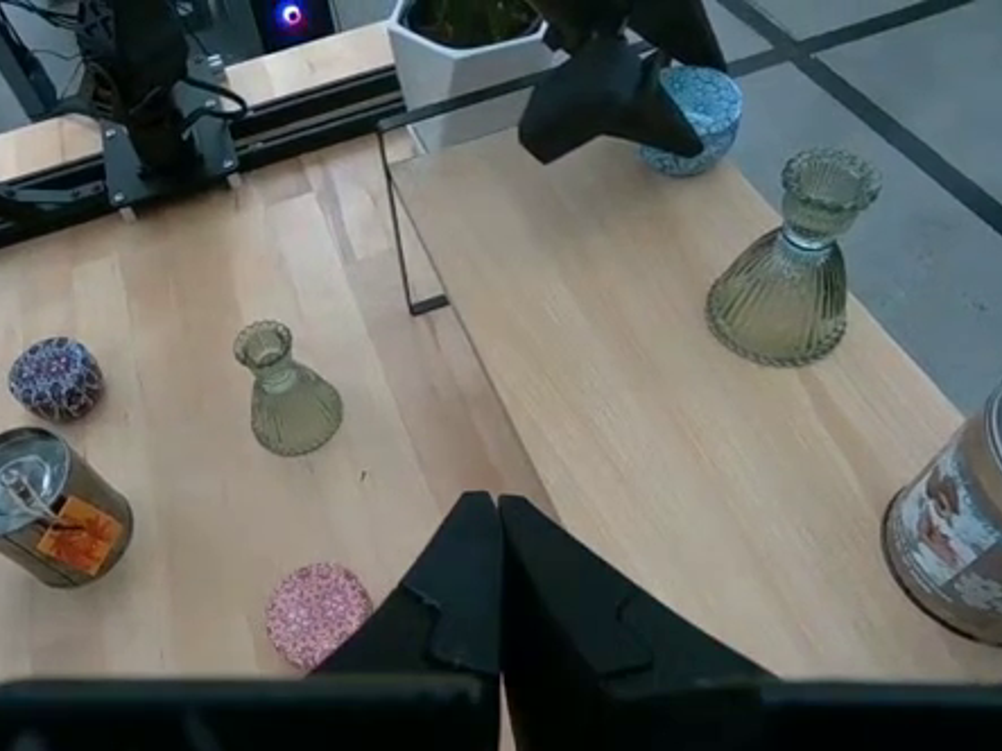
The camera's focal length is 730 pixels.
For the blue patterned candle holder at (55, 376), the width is 6.5 cm.
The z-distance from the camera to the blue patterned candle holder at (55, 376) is 55.0 cm.
